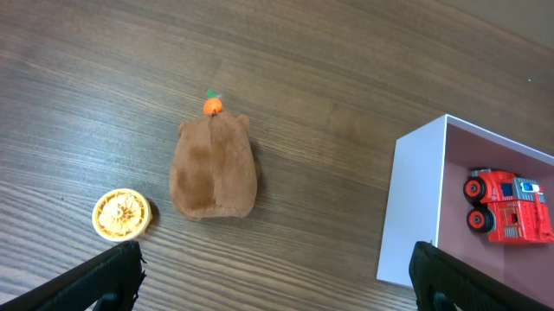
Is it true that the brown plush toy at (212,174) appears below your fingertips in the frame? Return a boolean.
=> False
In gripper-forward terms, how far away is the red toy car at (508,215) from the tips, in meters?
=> 0.206 m
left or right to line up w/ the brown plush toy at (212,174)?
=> Left
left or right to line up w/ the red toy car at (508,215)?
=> Right
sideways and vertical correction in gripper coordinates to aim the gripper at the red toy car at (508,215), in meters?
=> 0.285 m right, then 0.144 m down
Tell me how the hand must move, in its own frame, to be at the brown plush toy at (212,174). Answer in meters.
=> 0.058 m left, then 0.052 m down, then 0.147 m forward
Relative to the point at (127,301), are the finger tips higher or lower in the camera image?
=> Higher
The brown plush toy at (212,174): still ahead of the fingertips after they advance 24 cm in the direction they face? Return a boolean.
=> False
